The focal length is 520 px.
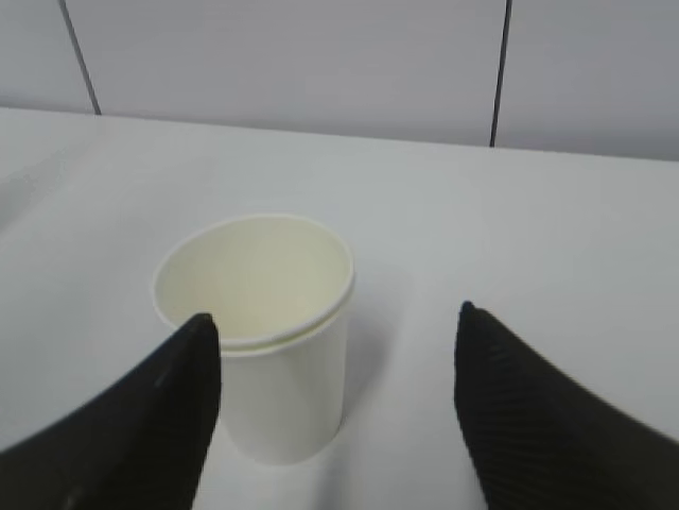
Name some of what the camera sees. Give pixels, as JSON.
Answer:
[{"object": "paper cup", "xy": [266, 330]}]

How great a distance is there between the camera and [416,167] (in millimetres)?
422

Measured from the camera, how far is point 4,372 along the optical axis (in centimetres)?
27.3

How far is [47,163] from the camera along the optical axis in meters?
0.470

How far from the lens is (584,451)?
0.068m

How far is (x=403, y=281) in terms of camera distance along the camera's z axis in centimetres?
31.1

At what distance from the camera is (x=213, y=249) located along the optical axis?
0.732 ft

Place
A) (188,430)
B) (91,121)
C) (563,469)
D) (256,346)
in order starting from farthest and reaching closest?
(91,121) → (256,346) → (188,430) → (563,469)

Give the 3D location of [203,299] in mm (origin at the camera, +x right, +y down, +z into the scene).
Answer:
(-57, 26, 213)

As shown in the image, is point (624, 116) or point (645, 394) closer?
point (645, 394)

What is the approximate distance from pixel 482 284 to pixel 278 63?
0.927 ft

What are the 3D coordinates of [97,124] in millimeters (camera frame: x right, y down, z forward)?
(-248, -112, 531)

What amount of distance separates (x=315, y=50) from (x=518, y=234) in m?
0.238

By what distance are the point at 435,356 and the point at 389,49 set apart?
274 millimetres

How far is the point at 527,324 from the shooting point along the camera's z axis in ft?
0.904

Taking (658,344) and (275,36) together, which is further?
(275,36)

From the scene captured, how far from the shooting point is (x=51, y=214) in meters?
0.399

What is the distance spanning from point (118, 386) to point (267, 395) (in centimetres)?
10.6
